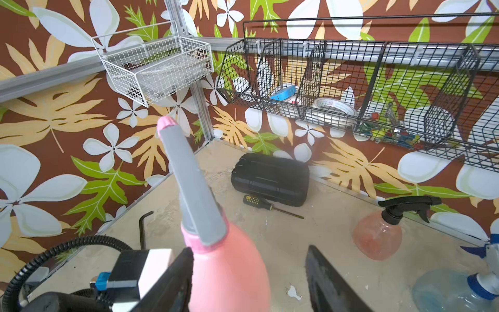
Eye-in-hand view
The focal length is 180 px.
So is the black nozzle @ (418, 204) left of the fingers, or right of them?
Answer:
Pretty sure it's right.
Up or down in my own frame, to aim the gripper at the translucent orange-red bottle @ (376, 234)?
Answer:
Move the gripper down.
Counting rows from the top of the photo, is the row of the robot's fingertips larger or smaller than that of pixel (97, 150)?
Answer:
The row number is larger for the robot's fingertips.
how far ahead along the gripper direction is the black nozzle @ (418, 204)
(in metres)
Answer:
Looks like 0.195m.
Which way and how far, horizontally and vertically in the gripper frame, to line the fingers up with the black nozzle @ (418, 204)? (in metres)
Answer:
Move the gripper 0.317m to the right and 0.134m down.
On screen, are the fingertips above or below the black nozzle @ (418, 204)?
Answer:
The fingertips appear below the black nozzle @ (418, 204) in the shot.
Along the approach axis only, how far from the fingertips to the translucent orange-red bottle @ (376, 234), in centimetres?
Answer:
The translucent orange-red bottle @ (376, 234) is 21.6cm ahead.
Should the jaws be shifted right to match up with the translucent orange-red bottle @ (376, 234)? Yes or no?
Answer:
yes
